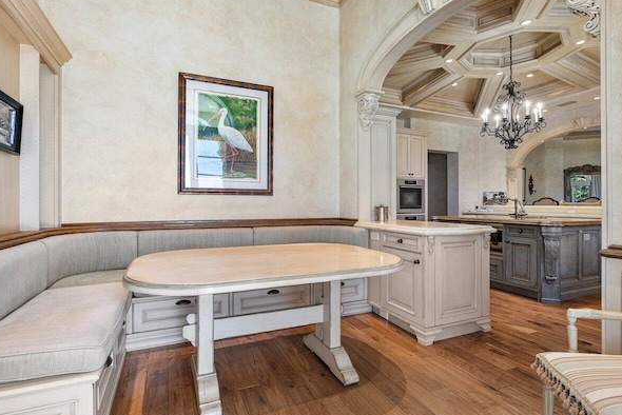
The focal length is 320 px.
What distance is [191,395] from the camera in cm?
185

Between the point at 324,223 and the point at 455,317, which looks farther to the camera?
the point at 324,223

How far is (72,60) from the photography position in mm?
2667

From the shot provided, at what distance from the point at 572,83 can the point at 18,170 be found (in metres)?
7.54

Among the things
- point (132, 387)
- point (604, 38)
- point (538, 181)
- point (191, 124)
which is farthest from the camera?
point (538, 181)

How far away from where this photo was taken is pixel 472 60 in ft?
15.7

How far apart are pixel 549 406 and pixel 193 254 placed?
1983 millimetres

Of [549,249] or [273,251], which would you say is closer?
[273,251]

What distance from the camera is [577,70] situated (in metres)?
4.91

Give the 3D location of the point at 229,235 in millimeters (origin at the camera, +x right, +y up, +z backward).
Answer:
(-761, -257, -2943)

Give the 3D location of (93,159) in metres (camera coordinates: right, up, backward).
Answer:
(-1.91, 0.42, -2.75)

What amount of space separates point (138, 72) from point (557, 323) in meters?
4.49

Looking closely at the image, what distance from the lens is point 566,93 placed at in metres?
5.77

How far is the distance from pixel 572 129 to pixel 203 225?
25.1 ft

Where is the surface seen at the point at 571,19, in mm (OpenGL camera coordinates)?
(2850, 2059, -3425)

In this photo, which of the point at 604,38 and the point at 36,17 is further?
the point at 36,17

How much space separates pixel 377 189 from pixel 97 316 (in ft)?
8.91

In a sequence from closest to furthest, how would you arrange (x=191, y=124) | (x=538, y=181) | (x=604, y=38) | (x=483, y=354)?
(x=604, y=38) → (x=483, y=354) → (x=191, y=124) → (x=538, y=181)

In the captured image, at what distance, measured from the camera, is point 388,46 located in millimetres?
2884

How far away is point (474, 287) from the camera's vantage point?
273 cm

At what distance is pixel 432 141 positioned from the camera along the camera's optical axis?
646 cm

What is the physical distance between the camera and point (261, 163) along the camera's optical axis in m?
3.35

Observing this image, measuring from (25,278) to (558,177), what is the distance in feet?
43.9
